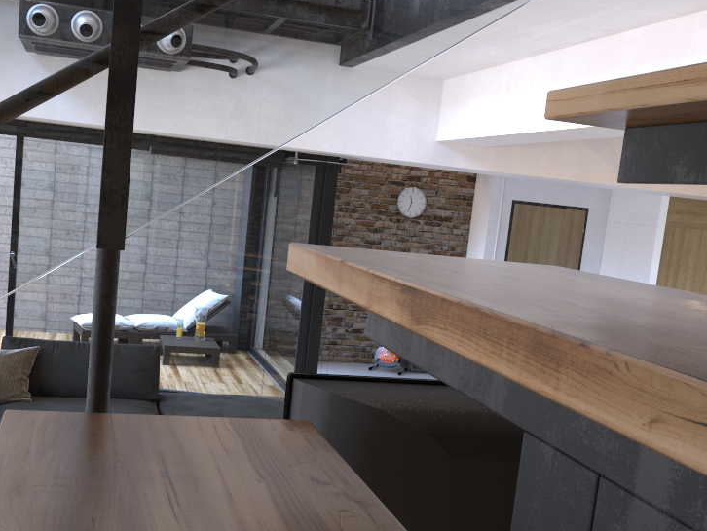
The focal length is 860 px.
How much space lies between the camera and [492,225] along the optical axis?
1018cm

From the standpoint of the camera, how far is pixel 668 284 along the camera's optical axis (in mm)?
8563

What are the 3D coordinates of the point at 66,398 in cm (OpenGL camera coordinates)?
(-172, -80, -508)

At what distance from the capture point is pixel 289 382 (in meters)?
0.95

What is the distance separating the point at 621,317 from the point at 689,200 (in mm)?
8506

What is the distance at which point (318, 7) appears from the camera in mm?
921

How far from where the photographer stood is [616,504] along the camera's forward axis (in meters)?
0.46

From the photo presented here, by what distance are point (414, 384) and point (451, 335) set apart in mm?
524

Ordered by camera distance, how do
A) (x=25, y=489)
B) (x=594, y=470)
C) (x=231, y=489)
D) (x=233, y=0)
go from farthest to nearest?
1. (x=233, y=0)
2. (x=231, y=489)
3. (x=25, y=489)
4. (x=594, y=470)

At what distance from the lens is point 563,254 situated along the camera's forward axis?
10471 mm

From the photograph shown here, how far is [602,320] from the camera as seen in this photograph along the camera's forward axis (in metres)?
0.45

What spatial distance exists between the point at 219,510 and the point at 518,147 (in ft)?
20.8

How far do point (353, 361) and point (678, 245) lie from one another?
386 centimetres

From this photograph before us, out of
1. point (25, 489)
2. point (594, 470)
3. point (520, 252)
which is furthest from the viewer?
point (520, 252)

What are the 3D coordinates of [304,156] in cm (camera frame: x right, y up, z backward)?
(-39, 85, -678)

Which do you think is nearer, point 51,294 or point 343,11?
point 343,11

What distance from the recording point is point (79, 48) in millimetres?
855

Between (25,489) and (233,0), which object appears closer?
(25,489)

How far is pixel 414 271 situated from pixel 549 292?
109 millimetres

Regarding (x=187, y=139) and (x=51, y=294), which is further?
(x=51, y=294)

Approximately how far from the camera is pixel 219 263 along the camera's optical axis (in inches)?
273

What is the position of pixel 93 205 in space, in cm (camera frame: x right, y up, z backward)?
(-27, 6, -87)

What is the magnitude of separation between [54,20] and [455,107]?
557 cm
